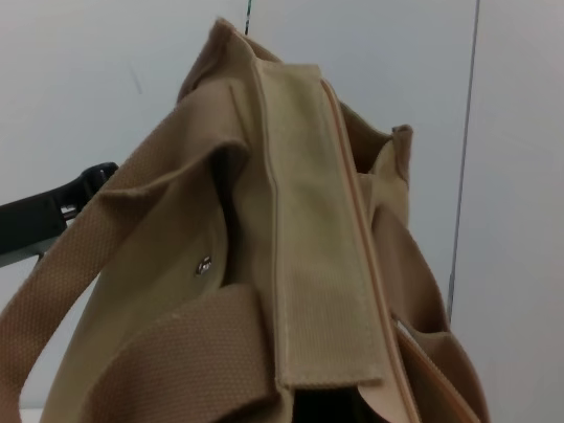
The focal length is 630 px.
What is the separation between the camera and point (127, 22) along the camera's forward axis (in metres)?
0.832

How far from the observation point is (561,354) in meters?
0.601

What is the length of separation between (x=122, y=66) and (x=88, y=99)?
0.064 metres

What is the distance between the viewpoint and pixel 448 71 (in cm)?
67.1

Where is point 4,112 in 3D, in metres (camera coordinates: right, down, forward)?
(-0.329, -0.117, 0.765)

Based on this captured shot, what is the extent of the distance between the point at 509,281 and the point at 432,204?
0.109 metres

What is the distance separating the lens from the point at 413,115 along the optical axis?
0.690 metres

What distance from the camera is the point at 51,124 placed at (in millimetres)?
789

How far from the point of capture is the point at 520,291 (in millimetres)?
621

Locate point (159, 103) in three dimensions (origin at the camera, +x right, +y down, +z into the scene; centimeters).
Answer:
(-16.4, -14.5, 85.4)

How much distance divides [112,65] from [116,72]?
0.034 ft

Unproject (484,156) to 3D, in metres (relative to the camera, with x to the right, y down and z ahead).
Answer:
(0.206, -0.056, 0.642)

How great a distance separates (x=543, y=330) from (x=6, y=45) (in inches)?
26.53

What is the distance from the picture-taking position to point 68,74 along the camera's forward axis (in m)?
0.798

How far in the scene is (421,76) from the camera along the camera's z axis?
0.689 m

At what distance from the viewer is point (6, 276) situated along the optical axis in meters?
0.770

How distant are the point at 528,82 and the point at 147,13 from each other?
0.494 meters

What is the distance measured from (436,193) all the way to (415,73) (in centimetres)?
13.4
